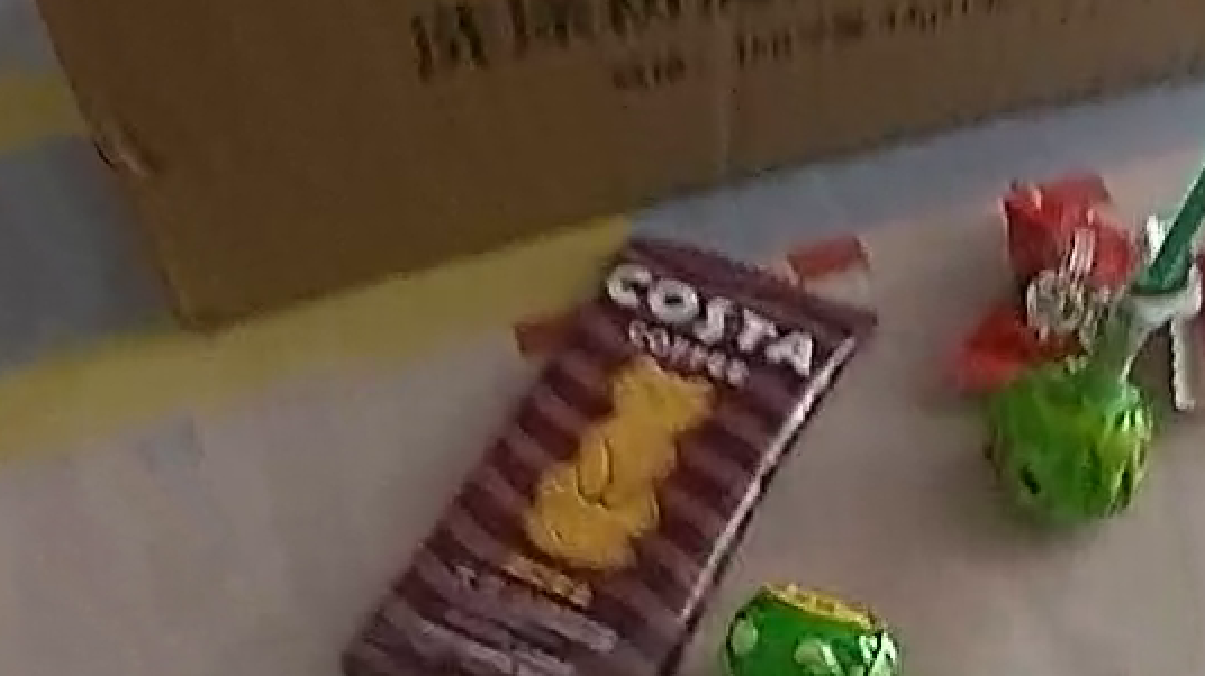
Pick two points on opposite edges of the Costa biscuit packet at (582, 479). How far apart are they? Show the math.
Physical size ≈ 4.1 cm
Endpoints: (499, 433), (727, 560)
Size in pixels = √((727 − 499)² + (560 − 433)²) = 261 px
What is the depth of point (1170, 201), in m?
0.256
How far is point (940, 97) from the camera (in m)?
0.252
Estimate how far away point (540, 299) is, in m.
0.237
